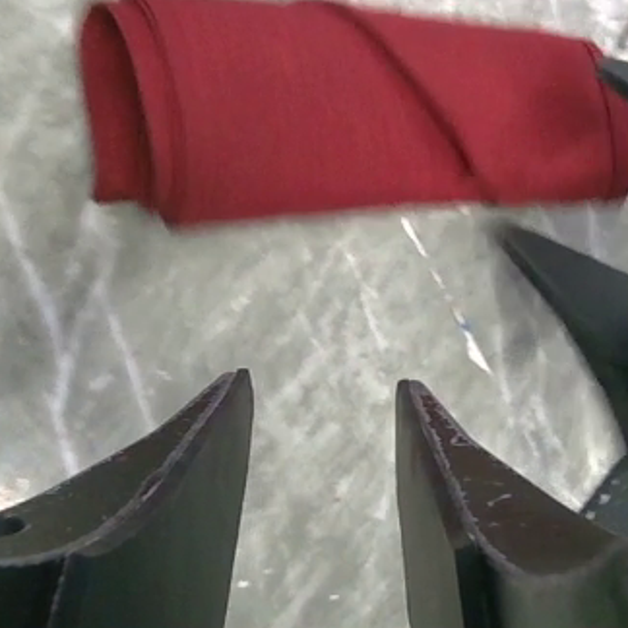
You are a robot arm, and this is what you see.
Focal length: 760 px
- right shift needed to reach the red cloth at (x=231, y=107)?
- No
- Along the approach vector, what's the offset from the TCP to the red cloth at (x=231, y=107)? Give it in centimeters.
- 12.7 centimetres
